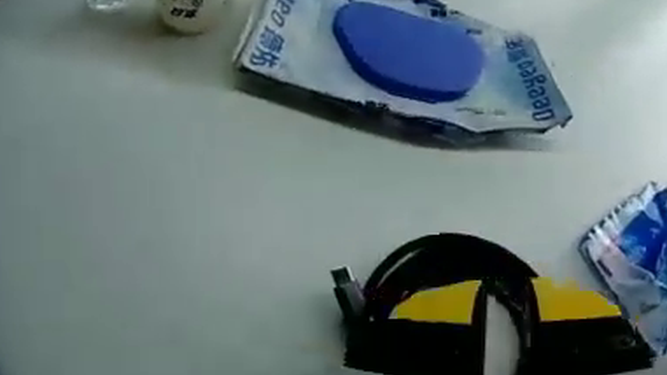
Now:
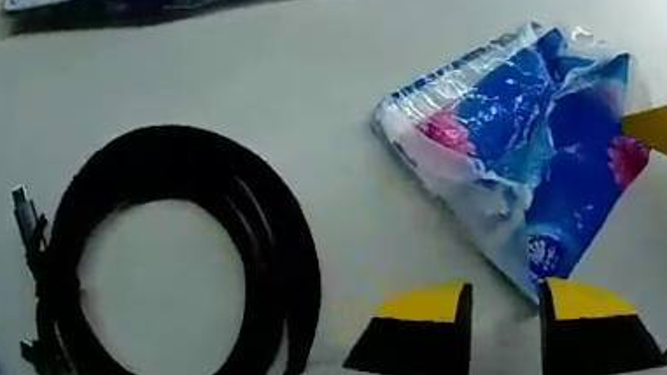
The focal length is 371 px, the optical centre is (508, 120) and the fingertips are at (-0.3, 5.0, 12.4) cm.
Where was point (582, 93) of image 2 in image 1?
out of view
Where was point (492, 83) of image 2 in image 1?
[638, 224]
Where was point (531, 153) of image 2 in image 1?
out of view
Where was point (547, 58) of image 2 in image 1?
[659, 208]
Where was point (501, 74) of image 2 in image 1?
[642, 219]
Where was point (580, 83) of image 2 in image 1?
out of view
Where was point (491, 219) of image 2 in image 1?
[647, 308]
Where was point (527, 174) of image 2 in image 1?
out of view
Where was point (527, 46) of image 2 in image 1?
[650, 199]
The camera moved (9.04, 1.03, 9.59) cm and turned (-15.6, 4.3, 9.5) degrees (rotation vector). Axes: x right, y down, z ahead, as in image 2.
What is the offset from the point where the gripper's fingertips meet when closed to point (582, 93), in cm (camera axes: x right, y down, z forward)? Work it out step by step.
In image 1: out of view, so can't triangulate
Depth ≈ 18.4 cm
Right of the camera = (x - centre x) · depth / focal length = (582 - 508) · 18.4 / 371 = 3.7 cm
Down from the camera = (y - centre y) · depth / focal length = (93 - 120) · 18.4 / 371 = -1.3 cm
From the fingertips = (right, down, depth) - fingertips = (3.7, -1.3, 18.4) - (-0.3, 5.0, 12.4) = (4.0, -6.3, 6.0) cm
Would closing now pinch that exact spot? no
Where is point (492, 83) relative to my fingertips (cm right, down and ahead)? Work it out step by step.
In image 1: (638, 224)
Lens distortion: too large to triangulate
Depth ≈ 17.9 cm
Right of the camera = (x - centre x) · depth / focal length = (492 - 508) · 17.9 / 371 = -0.8 cm
Down from the camera = (y - centre y) · depth / focal length = (83 - 120) · 17.9 / 371 = -1.8 cm
From the fingertips = (right, down, depth) - fingertips = (-0.8, -1.8, 17.9) - (-0.3, 5.0, 12.4) = (-0.5, -6.8, 5.5) cm
Would closing now pinch that exact spot? no
